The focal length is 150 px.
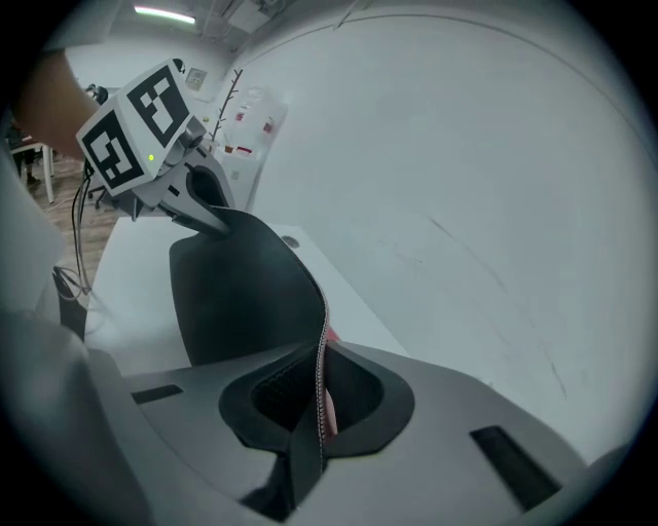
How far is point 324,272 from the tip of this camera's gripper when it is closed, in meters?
0.354

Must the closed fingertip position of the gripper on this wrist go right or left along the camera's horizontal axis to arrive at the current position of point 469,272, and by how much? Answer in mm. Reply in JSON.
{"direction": "right", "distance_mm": 432}

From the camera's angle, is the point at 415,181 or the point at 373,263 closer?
the point at 415,181

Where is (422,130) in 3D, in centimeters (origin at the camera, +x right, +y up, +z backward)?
(31.9, 44.7, -38.2)

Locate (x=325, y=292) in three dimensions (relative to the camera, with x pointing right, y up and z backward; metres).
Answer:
(-0.006, -0.076, -0.395)

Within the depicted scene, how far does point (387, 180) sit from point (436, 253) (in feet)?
0.978

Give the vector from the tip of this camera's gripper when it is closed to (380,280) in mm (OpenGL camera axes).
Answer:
(202, -14, -443)

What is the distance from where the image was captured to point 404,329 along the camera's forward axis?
1.664ft

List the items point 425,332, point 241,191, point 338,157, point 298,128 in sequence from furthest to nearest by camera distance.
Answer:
1. point 241,191
2. point 298,128
3. point 338,157
4. point 425,332

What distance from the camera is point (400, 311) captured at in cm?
51.3

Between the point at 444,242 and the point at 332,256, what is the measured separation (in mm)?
426

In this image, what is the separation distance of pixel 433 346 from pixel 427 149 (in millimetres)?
671

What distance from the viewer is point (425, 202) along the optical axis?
0.428 m

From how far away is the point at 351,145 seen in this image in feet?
1.795

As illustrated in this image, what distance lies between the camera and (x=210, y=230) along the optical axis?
6.00 inches

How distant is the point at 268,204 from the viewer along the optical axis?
932mm

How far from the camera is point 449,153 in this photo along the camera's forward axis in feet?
1.148

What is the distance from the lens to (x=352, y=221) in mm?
593

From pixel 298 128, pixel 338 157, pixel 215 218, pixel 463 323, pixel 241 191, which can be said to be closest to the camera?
pixel 215 218

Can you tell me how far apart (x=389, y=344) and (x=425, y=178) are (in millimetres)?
511

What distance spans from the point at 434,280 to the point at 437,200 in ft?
0.829

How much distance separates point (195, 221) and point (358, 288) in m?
0.559

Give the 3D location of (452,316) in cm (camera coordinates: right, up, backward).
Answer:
(40.4, -17.5, -40.6)

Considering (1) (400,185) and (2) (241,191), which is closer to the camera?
(1) (400,185)

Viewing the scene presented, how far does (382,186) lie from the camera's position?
1.644ft

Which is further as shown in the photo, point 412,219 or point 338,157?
point 338,157

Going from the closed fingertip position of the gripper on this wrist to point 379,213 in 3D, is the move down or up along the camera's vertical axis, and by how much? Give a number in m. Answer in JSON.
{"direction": "up", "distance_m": 0.230}
